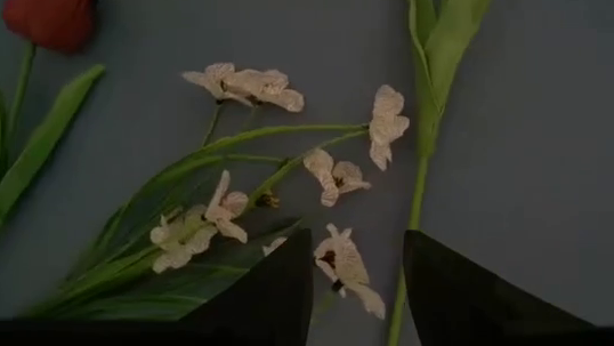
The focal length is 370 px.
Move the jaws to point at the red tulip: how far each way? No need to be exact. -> The planar move that aligns the end effector with the red tulip is 14 cm to the left and 7 cm up.
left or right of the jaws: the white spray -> To line up with the white spray, the gripper must shift left.
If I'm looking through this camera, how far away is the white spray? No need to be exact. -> The depth of the white spray is 17 cm.
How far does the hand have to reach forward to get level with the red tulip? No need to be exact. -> Along where the gripper points, the separation between its tips and the red tulip is 10 cm.
